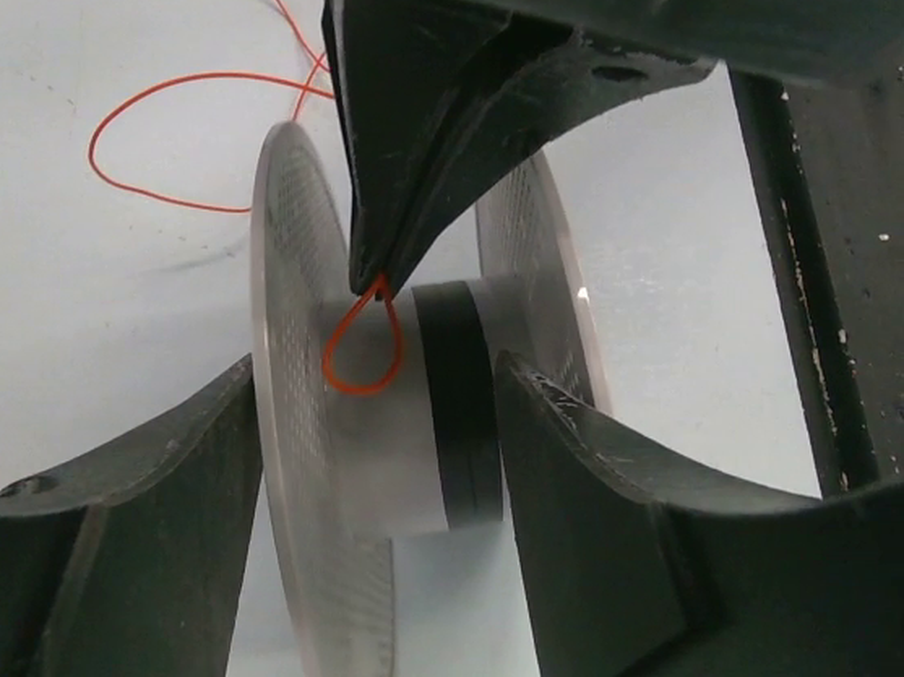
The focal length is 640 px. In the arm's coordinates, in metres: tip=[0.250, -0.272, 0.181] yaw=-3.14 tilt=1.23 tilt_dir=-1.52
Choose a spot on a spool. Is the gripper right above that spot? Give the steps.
Spool: pixel (364, 473)
Where the gripper would land: (397, 392)
Offset right in the picture ~ -0.011 m
Offset up in the picture ~ -0.021 m
Picture right, in the arm's axes = (cos(yaw), sin(yaw)) = (cos(-3.14), sin(-3.14)) = (-1.000, -0.002)
Picture up, in the arm's axes = (-sin(yaw), cos(yaw)) = (0.002, -1.000)
Move = offset right * picture right + offset up * picture up = -0.011 * (-1.000, -0.002) + (-0.021) * (0.002, -1.000) = (0.011, 0.021) m
Target = tip + move = (0.250, -0.272) + (0.011, 0.021) = (0.261, -0.251) m
Length of the move = sqrt(0.011**2 + 0.021**2) = 0.024 m
Lined up (within 0.02 m)? 0.024 >= 0.02, so no
